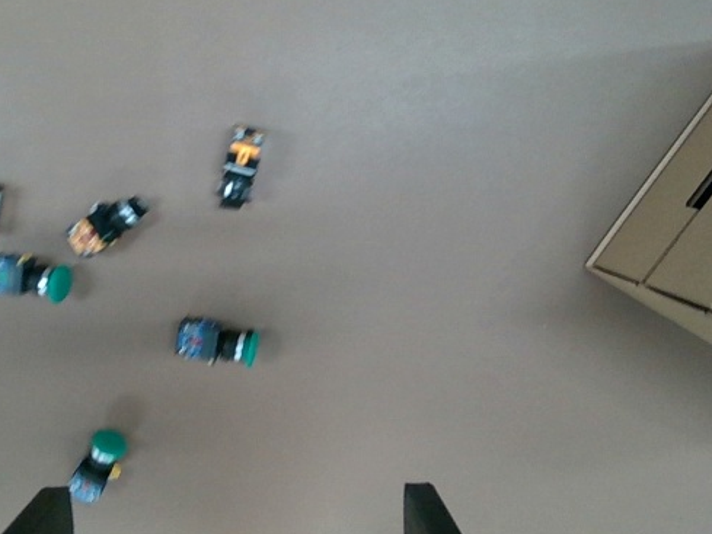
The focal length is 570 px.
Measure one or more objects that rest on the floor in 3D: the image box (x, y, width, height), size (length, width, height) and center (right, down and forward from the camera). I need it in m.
- orange and black toy: [217, 124, 48, 86], [0.076, 0.030, 0.035], [-0.105, -0.091, 0.516] m
- orange and black toy: [67, 196, 82, 62], [0.079, 0.037, 0.027], [-0.236, -0.044, 0.517] m
- blue and green toy: [176, 316, 83, 52], [0.078, 0.040, 0.031], [-0.136, 0.071, 0.550] m

